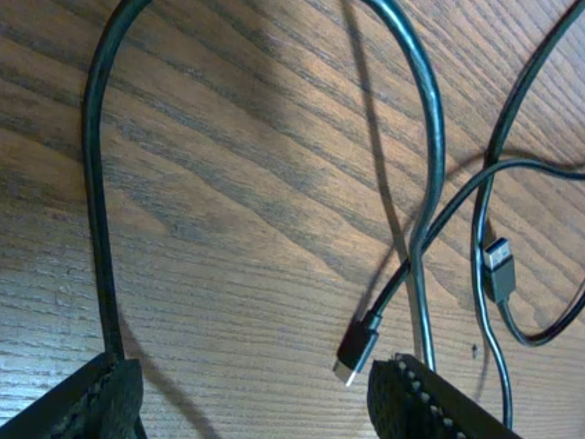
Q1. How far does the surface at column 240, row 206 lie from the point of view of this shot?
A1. approximately 14.8cm

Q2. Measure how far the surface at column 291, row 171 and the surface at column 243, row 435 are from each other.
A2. approximately 10.3cm

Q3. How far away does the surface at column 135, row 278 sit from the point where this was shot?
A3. approximately 13.3cm

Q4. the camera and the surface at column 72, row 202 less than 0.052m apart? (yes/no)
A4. no

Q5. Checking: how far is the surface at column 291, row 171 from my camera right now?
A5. approximately 15.7cm

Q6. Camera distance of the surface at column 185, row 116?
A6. approximately 13.1cm

